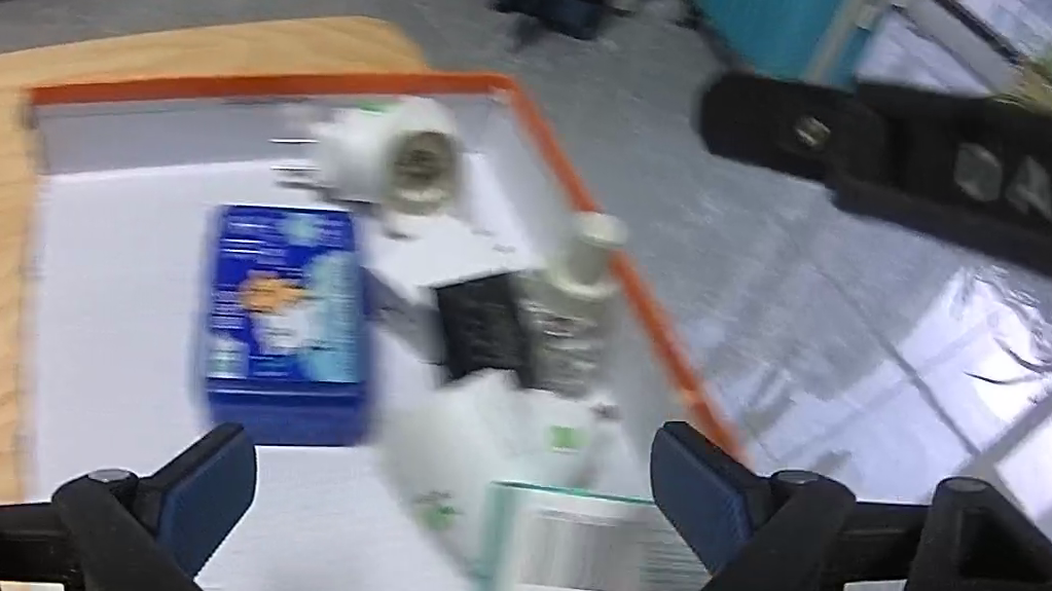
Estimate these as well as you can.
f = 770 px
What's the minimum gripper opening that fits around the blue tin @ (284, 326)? Around 6cm.
